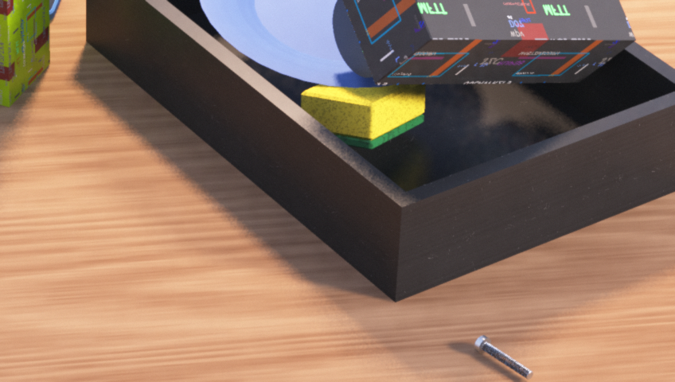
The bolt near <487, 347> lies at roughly 1.84 m from the camera.
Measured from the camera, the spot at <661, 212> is 1.98 m away.
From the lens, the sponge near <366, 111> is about 1.96 m away.
